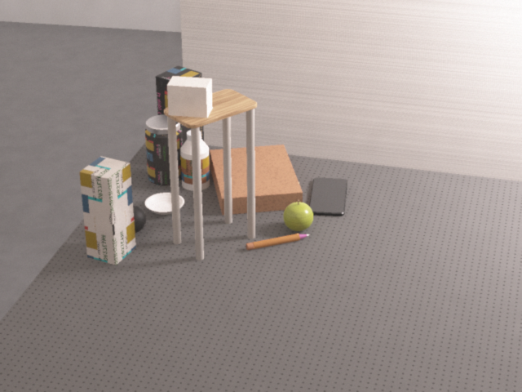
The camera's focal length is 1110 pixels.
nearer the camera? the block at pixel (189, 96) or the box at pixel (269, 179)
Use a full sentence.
Of the block at pixel (189, 96) and the box at pixel (269, 179), the lower depth value goes to the block.
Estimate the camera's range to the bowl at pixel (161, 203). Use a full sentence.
In this image, the depth of the bowl at pixel (161, 203) is roughly 7.6 ft.
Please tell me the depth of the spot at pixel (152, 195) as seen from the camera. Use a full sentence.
The distance from the camera to the spot at pixel (152, 195) is 7.6 ft.
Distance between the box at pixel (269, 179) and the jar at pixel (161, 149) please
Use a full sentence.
The distance separating the box at pixel (269, 179) and the jar at pixel (161, 149) is roughly 0.8 ft.
